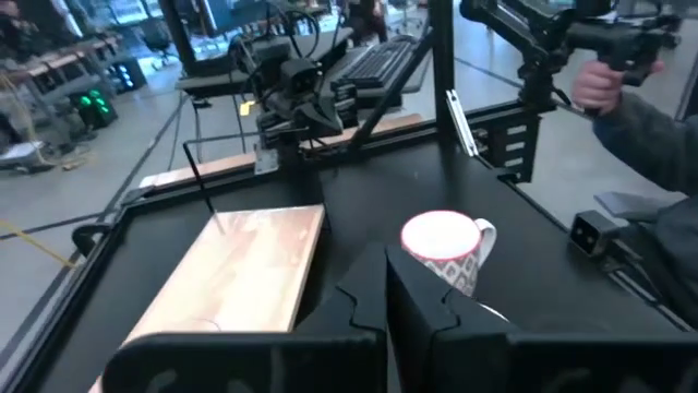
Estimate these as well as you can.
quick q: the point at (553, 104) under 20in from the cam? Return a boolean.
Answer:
false
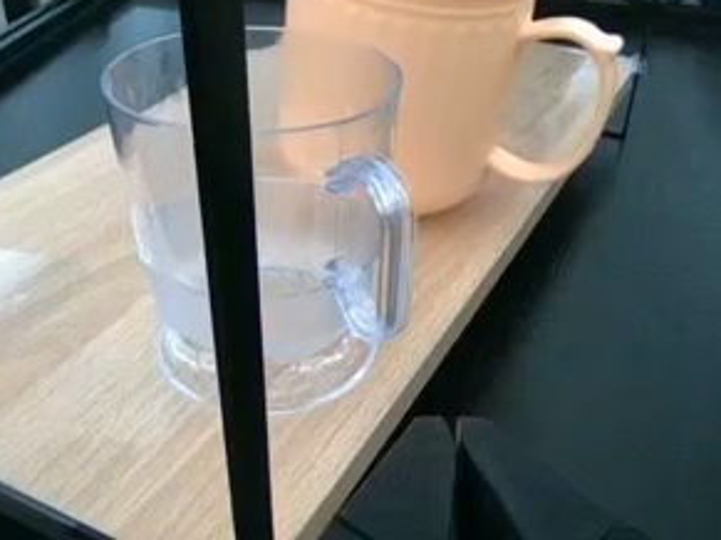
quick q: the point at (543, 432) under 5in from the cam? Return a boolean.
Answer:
false
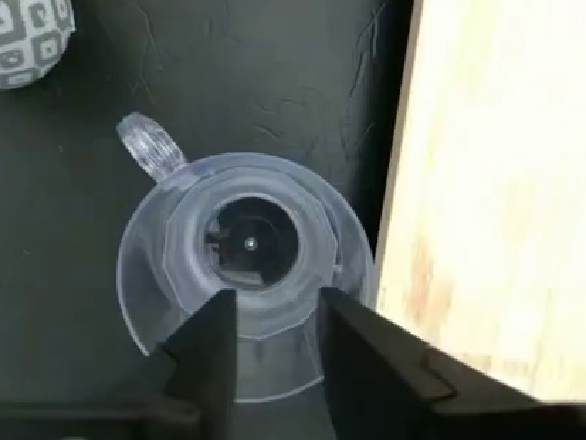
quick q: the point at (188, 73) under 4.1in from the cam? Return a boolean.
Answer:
false
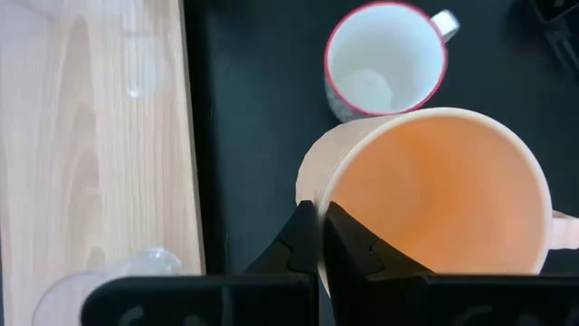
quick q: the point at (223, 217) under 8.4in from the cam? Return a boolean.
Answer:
false
